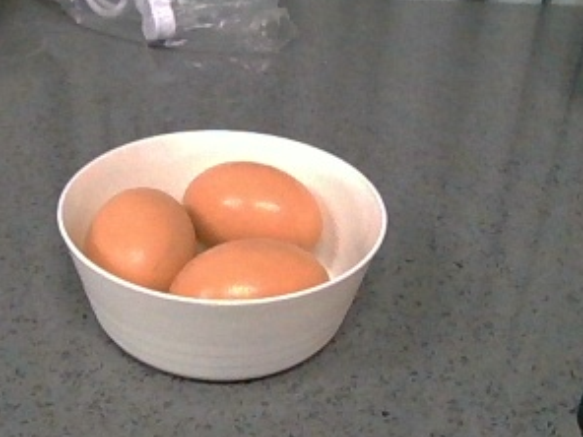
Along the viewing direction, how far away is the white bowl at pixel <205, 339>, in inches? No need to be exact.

10 inches

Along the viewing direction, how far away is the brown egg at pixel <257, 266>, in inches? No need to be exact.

10 inches

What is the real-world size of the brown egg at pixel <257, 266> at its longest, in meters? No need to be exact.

0.05 meters

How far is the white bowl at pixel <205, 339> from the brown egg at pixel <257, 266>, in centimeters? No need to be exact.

3 centimeters

